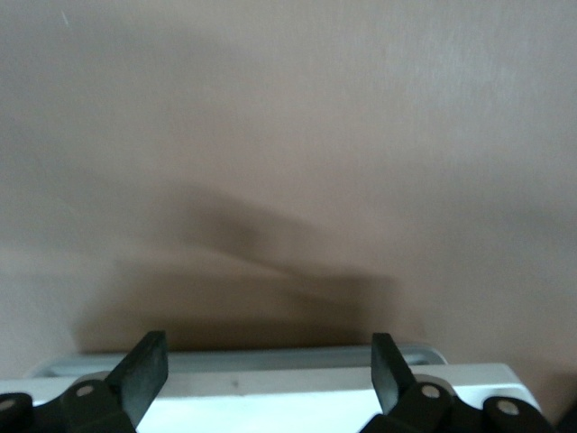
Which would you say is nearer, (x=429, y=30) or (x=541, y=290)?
(x=429, y=30)

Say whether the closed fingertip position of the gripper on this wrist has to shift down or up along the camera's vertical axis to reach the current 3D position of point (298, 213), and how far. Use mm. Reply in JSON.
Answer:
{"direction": "up", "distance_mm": 66}

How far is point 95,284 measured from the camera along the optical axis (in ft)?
0.757

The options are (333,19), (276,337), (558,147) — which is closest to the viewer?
(333,19)

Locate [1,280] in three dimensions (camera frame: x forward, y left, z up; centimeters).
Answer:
(22.8, 19.1, -4.0)

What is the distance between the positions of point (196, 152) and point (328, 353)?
6.47 inches

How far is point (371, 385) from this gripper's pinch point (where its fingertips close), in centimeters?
5.1

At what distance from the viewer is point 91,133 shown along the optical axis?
189mm

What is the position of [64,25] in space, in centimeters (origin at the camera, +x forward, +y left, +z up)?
(16.7, 10.9, 9.4)

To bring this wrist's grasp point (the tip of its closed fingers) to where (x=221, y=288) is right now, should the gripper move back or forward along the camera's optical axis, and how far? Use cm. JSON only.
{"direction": "forward", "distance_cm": 7.0}

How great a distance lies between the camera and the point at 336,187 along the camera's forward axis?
0.204m

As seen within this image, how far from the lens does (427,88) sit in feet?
0.595

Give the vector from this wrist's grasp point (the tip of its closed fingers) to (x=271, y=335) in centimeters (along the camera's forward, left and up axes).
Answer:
(8.8, 0.4, -2.1)

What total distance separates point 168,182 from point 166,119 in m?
0.036

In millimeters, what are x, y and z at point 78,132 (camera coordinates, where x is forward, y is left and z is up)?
(188, 115, 48)

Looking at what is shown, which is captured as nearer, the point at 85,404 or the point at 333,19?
the point at 85,404

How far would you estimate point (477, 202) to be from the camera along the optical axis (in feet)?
0.687

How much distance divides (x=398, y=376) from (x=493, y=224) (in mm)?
144

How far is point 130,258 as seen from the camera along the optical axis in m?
0.223

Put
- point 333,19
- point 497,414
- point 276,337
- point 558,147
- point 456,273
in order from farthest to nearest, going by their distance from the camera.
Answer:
point 276,337, point 456,273, point 558,147, point 333,19, point 497,414

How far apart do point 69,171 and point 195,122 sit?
0.261ft

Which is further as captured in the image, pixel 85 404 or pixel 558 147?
pixel 558 147

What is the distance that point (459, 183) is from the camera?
0.670ft

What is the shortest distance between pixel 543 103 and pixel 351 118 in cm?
10.3

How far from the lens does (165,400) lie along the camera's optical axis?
14.8 cm

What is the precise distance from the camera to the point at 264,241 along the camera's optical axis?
21.9 cm

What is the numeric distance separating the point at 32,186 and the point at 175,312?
0.116 meters
